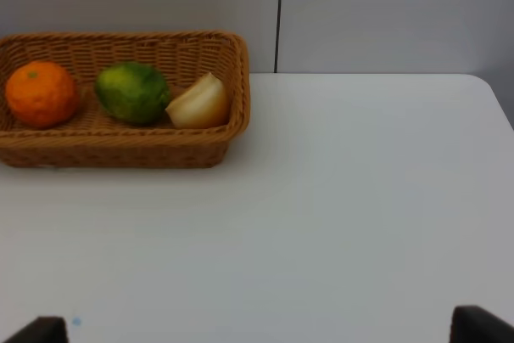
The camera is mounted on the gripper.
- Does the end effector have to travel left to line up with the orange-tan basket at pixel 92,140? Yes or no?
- yes
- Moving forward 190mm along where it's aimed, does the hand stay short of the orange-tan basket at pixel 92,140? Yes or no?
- yes
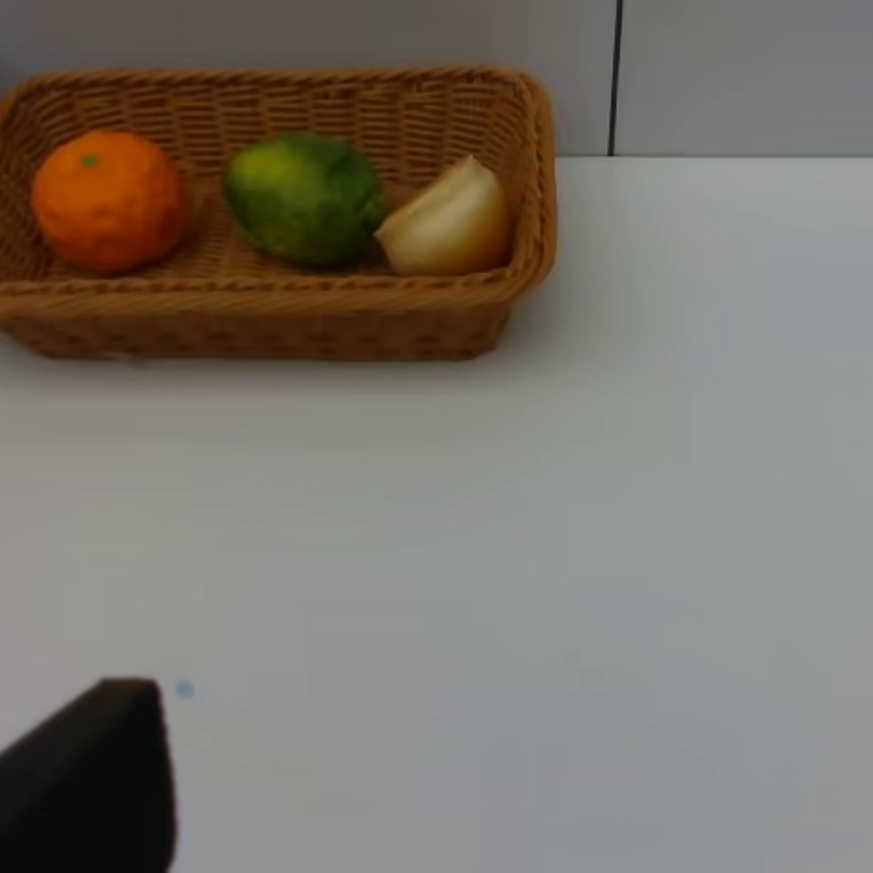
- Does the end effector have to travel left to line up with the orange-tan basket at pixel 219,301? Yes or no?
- yes
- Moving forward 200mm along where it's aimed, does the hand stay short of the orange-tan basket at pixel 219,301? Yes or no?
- yes
